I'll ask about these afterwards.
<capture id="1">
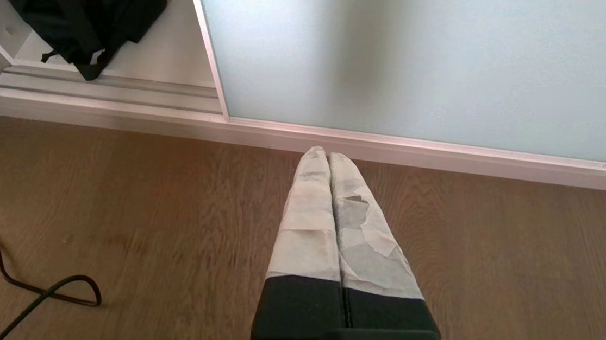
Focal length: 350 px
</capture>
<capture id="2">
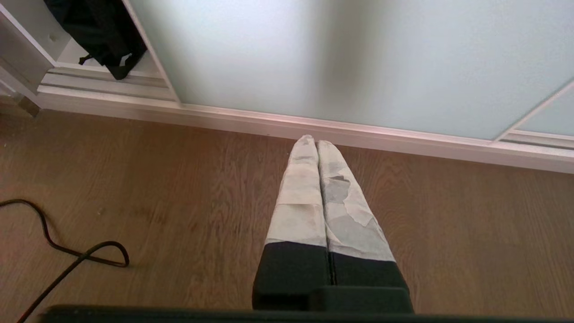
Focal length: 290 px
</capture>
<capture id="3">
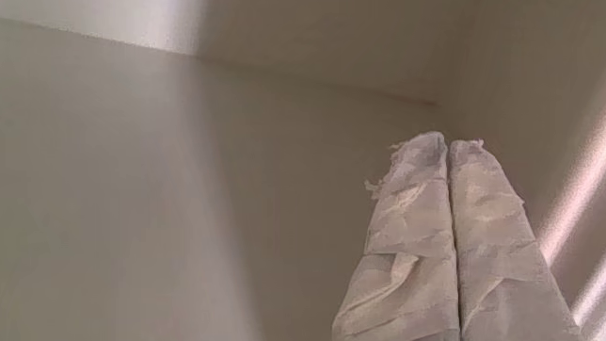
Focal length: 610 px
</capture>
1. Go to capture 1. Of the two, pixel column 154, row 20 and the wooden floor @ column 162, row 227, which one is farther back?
pixel column 154, row 20
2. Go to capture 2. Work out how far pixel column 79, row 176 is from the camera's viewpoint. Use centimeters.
73
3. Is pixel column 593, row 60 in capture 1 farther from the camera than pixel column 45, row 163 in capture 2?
no
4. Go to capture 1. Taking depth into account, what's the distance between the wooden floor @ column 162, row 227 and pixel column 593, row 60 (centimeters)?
80
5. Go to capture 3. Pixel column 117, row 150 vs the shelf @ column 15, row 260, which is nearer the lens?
shelf @ column 15, row 260
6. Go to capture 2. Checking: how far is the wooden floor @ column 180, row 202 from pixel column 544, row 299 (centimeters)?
90
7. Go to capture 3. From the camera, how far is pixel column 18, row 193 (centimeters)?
43
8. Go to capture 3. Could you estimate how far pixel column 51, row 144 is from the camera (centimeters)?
48
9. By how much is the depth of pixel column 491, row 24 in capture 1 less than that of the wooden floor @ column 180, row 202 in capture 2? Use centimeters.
23
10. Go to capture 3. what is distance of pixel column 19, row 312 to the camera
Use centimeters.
35
